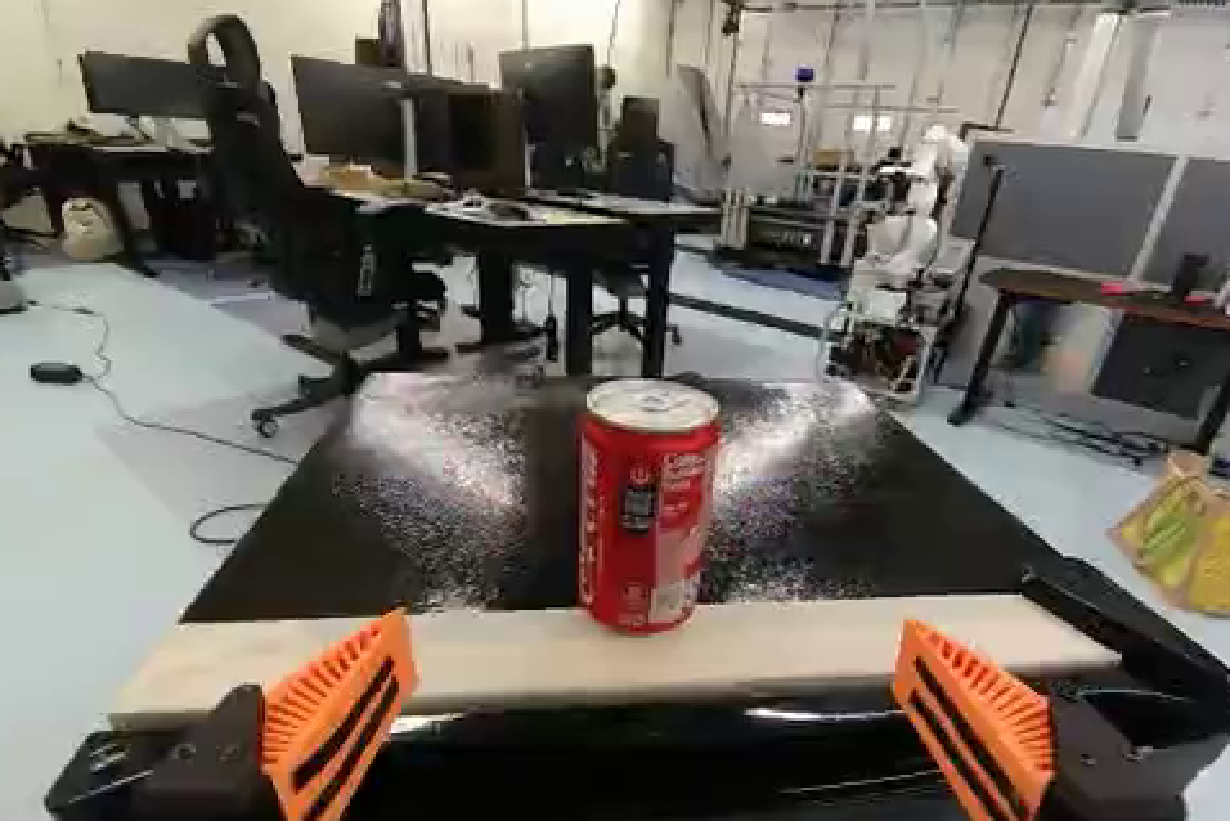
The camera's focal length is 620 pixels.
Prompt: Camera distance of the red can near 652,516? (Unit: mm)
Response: 251 mm

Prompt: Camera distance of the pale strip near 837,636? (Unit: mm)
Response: 296 mm

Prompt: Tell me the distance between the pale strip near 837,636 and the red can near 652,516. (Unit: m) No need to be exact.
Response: 0.12 m

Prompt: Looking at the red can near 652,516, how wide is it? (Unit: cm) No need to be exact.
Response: 6 cm

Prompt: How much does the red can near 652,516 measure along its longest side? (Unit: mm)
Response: 113 mm

